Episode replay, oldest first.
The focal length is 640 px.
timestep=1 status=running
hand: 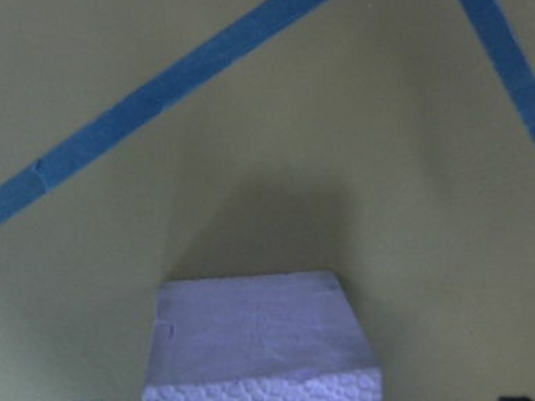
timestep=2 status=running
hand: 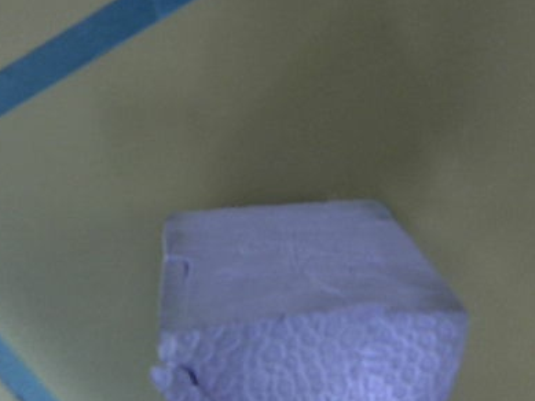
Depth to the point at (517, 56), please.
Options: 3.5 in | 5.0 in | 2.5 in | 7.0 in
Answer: 7.0 in
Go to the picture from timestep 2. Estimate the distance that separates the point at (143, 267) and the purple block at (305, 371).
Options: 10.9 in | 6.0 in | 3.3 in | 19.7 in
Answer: 3.3 in
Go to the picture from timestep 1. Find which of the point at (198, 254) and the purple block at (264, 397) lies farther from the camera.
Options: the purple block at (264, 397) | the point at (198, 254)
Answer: the point at (198, 254)
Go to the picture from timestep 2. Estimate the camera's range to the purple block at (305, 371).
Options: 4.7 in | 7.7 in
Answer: 4.7 in
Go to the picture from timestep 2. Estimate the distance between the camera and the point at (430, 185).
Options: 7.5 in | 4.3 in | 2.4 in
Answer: 7.5 in
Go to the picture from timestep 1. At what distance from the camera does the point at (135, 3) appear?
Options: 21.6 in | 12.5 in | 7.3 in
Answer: 7.3 in
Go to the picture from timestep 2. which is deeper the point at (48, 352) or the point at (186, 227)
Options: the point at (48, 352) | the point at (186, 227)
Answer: the point at (48, 352)
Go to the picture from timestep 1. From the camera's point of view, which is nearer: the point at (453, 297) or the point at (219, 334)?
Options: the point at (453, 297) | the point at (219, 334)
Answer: the point at (219, 334)
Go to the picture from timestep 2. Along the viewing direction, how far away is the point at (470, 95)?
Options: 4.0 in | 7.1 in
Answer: 7.1 in
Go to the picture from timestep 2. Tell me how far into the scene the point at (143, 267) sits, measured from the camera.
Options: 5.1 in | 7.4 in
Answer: 7.4 in
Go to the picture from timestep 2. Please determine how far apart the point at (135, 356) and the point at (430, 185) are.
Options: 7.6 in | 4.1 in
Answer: 4.1 in
